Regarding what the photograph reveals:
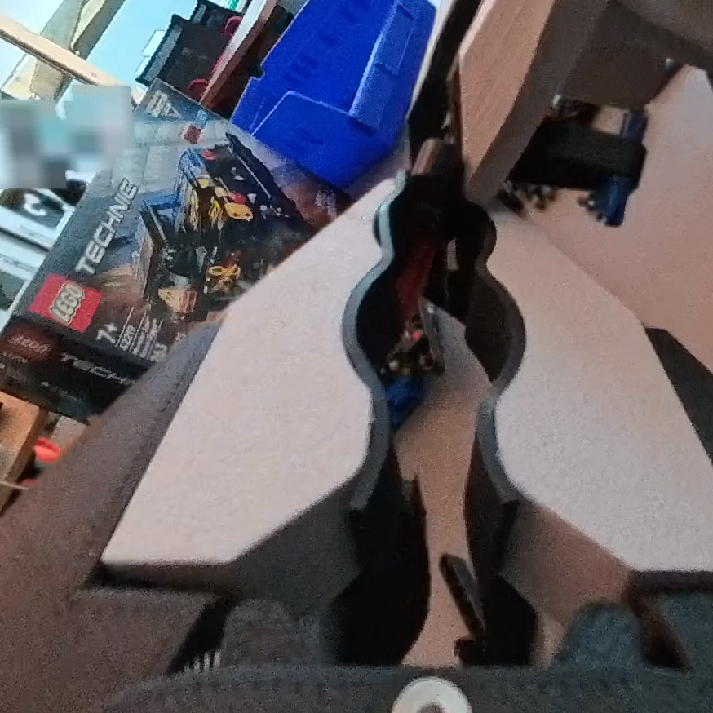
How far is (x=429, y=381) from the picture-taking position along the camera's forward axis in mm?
356

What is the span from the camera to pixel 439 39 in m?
0.134

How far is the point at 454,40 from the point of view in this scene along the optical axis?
0.133m

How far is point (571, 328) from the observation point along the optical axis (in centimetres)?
9.1

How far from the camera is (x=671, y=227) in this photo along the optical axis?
0.240 m

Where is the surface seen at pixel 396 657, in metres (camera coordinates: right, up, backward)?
(0.019, -0.116, -0.277)

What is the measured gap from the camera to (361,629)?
26.2 cm

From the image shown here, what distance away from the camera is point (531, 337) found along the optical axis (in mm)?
90

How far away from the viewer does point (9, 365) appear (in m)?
0.394

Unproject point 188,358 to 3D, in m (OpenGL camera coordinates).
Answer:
(-0.022, 0.000, -0.094)

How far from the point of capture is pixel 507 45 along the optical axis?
0.104 m
